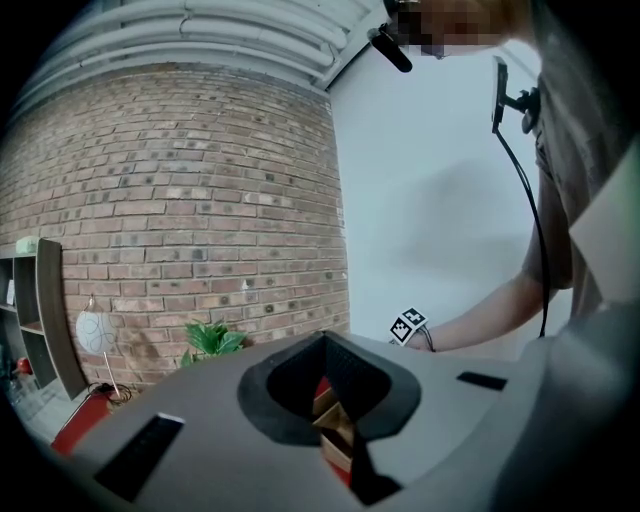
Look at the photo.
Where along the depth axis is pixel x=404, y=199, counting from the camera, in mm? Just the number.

557

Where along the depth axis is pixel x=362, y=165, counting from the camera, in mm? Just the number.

727

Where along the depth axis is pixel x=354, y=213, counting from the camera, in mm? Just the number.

794

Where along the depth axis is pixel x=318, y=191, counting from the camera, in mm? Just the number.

775

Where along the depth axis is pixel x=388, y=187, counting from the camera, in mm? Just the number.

616

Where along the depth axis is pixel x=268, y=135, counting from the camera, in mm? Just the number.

636

